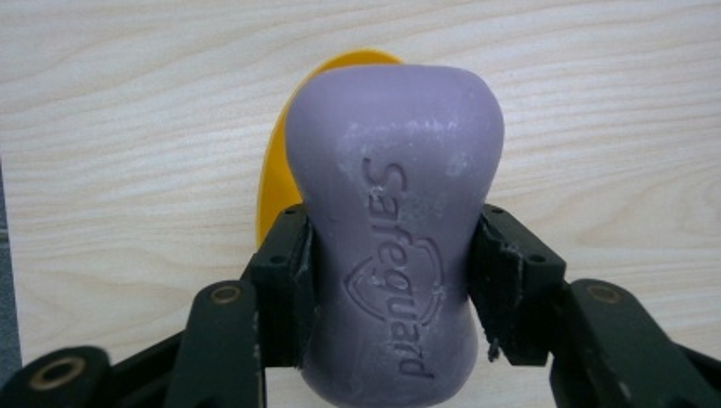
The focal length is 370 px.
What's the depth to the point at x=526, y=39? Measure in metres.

0.192 metres

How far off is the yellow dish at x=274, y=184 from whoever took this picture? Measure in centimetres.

13.0 centimetres

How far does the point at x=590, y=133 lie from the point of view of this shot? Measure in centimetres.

19.3 centimetres

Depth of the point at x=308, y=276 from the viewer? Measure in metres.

0.080 metres

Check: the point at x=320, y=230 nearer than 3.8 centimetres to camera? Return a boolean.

False

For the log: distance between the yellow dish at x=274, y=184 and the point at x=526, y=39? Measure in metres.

0.155 metres

